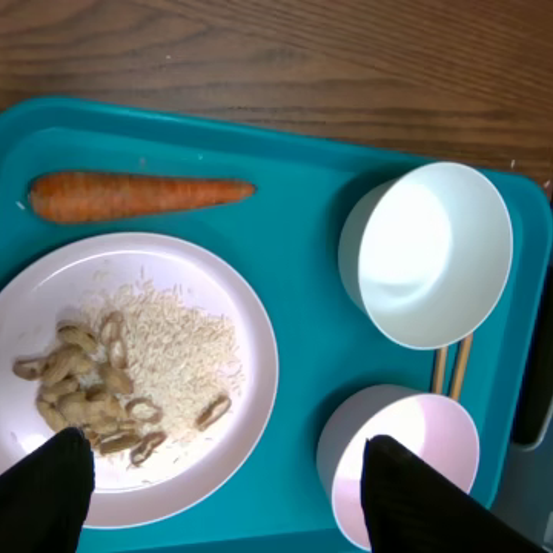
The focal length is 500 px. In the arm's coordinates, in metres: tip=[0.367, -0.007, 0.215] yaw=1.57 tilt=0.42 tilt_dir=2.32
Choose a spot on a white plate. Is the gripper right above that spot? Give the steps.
White plate: at (102, 263)
Where the gripper would land: (115, 274)
Error right in the image ≈ -0.008 m
Error up in the image ≈ 0.006 m
Image right, in the arm's axes = (cos(yaw), sin(yaw)) = (cos(1.57), sin(1.57)) = (0.001, 1.000)
Image up, in the arm's axes = (-sin(yaw), cos(yaw)) = (-1.000, 0.001)
Move = error right * image right + error up * image up = -0.008 * (0.001, 1.000) + 0.006 * (-1.000, 0.001) = (-0.006, -0.008) m
New position = tip + move = (0.367, -0.007) + (-0.006, -0.008) = (0.361, -0.015) m
Distance to move = sqrt((-0.006)^2 + (-0.008)^2) = 0.010 m
Lined up (within 0.02 m)? 0.010 < 0.02, so yes
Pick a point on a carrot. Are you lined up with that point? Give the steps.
Carrot: at (71, 197)
Where the gripper would land: (115, 274)
Error right in the image ≈ -0.023 m
Error up in the image ≈ 0.045 m
Image right, in the arm's axes = (cos(yaw), sin(yaw)) = (cos(1.57), sin(1.57)) = (0.001, 1.000)
Image up, in the arm's axes = (-sin(yaw), cos(yaw)) = (-1.000, 0.001)
Move = error right * image right + error up * image up = -0.023 * (0.001, 1.000) + 0.045 * (-1.000, 0.001) = (-0.045, -0.023) m
New position = tip + move = (0.367, -0.007) + (-0.045, -0.023) = (0.322, -0.030) m
Distance to move = sqrt((-0.045)^2 + (-0.023)^2) = 0.051 m
Lined up (within 0.02 m)? 0.051 >= 0.02, so no
